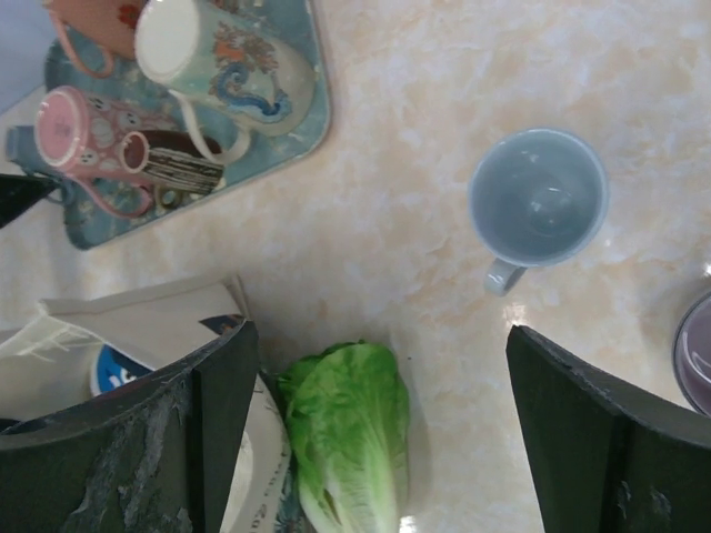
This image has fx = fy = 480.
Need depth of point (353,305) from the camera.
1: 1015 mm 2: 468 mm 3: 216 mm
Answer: 2
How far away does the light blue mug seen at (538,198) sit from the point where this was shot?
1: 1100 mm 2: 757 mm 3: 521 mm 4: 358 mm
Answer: 4
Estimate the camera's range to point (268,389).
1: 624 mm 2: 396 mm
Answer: 2
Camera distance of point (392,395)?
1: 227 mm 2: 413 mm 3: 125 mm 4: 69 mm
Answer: 2
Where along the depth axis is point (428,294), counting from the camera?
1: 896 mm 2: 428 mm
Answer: 2
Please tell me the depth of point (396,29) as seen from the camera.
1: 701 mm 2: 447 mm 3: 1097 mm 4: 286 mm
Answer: 2
